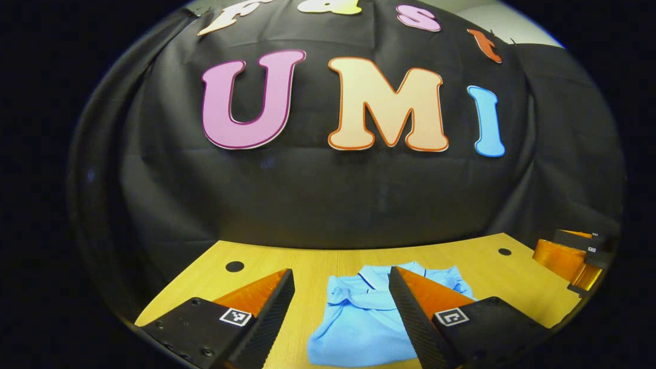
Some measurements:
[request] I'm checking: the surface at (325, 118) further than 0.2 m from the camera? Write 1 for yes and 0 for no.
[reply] 1
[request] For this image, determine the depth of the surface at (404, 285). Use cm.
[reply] Maybe 10.1 cm.
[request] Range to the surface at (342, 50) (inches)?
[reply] It's about 15.8 in away.
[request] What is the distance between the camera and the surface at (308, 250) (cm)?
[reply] 48.8 cm, roughly.
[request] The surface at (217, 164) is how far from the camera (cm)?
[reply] Somewhere near 43.5 cm.
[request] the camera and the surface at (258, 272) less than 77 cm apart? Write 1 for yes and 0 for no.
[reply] 1
